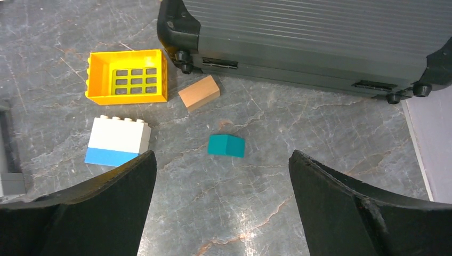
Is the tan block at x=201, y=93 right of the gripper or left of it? left
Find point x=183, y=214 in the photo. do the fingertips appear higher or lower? higher
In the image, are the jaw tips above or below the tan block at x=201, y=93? below
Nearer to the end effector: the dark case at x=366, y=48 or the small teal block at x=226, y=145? the small teal block
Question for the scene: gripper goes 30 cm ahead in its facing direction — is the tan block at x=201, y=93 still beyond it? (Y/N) N
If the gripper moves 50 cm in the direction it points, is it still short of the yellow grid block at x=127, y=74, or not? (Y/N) N
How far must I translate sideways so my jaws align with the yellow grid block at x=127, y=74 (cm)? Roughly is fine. left 14 cm
